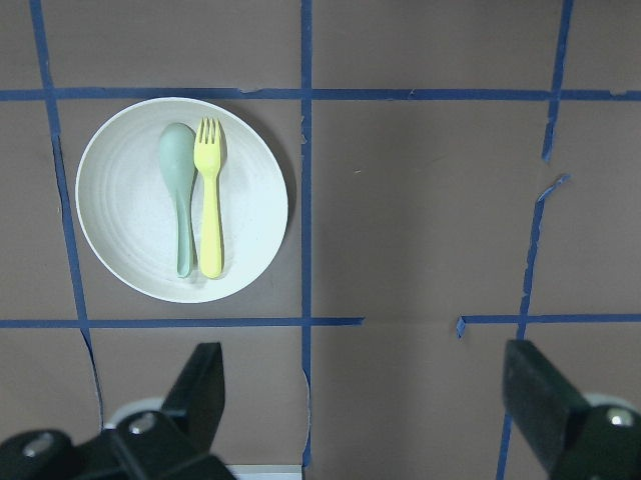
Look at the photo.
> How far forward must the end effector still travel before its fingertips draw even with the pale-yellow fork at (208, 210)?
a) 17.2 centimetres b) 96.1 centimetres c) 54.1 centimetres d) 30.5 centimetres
d) 30.5 centimetres
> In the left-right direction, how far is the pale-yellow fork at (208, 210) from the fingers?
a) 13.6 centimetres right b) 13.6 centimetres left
b) 13.6 centimetres left
